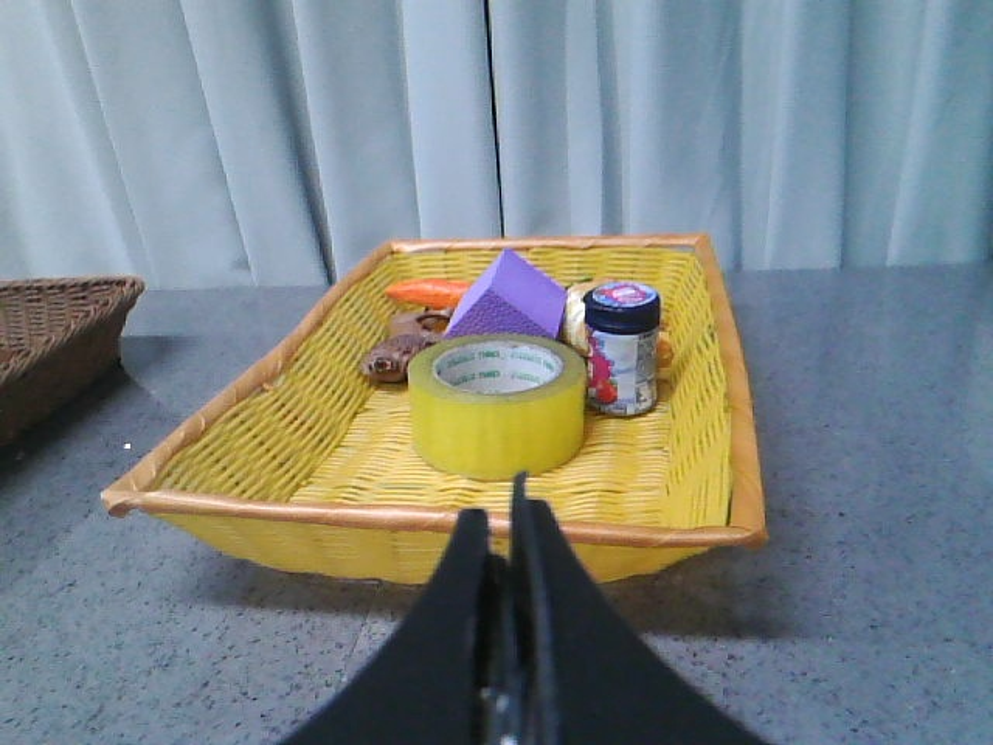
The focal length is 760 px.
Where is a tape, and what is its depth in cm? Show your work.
Position in the image: (497, 404)
Endpoints: (410, 407), (585, 407)
Size in pixels = 585 - 410 = 175 px
Real size ≈ 10.5 cm
Depth = focal length * real size / size in pixels = 760 * 10.5 / 175 = 45.6 cm
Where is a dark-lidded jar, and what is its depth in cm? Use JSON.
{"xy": [624, 349], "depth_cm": 48.2}
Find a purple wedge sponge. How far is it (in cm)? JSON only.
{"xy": [511, 300], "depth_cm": 52.6}
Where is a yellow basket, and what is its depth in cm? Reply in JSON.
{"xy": [349, 539], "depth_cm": 34.3}
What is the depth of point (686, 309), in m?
0.587
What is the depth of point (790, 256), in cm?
77.3
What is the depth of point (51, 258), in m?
0.873
